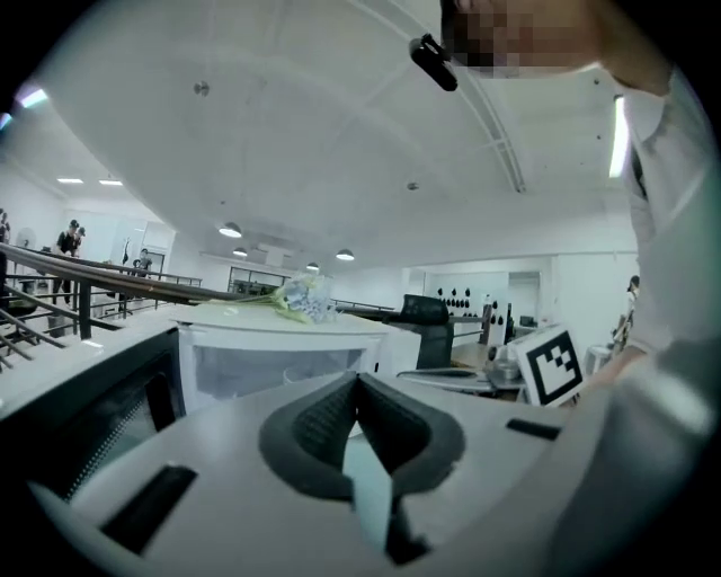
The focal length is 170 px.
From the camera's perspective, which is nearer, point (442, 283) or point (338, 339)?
point (338, 339)

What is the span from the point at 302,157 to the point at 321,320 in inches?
133.36

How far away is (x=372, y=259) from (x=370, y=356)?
5.067 metres

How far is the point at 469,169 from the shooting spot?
7.799 feet

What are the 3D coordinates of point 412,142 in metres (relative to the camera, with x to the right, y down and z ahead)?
(0.824, -2.264, 2.108)

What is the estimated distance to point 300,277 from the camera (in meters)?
0.269

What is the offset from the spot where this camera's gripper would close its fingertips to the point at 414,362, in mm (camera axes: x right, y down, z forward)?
(105, 104, 220)

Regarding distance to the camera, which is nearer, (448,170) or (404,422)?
(404,422)

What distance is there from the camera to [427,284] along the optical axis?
5683 mm

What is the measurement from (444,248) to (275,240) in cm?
523.4

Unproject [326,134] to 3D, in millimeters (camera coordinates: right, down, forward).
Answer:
(-528, -2388, 2092)

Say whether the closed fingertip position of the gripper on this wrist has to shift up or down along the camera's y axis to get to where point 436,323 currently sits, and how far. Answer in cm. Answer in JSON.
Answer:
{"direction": "down", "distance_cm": 18.4}

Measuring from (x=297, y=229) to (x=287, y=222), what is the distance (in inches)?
16.53

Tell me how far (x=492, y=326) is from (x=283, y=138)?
623.5 centimetres

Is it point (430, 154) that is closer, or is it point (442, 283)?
point (430, 154)

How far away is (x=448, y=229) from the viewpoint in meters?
3.467

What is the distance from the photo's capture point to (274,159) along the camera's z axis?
8.098ft

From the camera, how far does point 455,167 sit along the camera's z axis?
2.405m

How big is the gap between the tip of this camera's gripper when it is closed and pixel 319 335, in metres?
0.151

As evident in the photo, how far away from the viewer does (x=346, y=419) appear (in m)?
0.090

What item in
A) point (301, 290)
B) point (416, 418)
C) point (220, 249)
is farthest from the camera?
point (220, 249)

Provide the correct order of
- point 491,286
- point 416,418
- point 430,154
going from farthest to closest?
1. point 491,286
2. point 430,154
3. point 416,418

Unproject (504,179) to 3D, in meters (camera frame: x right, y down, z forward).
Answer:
(2.762, -2.070, 2.338)

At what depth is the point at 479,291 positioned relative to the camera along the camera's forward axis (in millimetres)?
4406

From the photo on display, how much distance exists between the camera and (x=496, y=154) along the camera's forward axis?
1904 mm

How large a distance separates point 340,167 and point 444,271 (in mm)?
4214

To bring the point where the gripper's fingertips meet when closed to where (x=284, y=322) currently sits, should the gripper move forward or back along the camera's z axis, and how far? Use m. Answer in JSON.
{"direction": "forward", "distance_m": 0.131}
